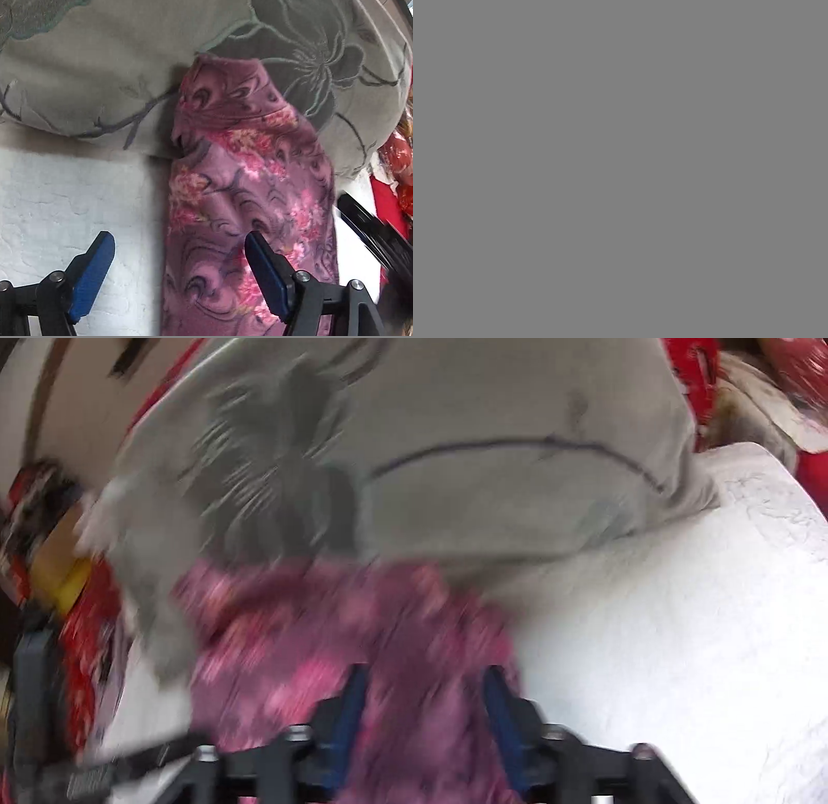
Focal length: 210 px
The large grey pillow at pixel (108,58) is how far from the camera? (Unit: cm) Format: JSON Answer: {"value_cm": 13.1}
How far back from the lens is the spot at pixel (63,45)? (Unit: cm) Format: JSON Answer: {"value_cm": 11.2}
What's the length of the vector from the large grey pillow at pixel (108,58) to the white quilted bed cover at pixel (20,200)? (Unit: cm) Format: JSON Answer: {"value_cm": 13.5}
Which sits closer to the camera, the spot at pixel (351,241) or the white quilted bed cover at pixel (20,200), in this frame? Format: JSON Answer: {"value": "white quilted bed cover at pixel (20,200)"}
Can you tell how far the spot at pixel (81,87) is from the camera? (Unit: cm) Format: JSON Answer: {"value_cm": 13.5}
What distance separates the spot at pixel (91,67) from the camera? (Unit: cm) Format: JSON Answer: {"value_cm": 13.0}
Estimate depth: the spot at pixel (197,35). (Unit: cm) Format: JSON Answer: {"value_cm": 13.9}
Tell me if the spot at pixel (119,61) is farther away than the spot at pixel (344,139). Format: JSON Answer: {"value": false}
